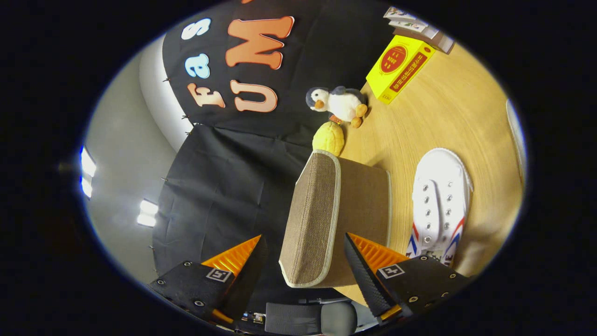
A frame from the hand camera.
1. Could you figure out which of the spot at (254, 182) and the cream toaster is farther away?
no cream toaster in this image
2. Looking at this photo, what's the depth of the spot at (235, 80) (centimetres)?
65.8
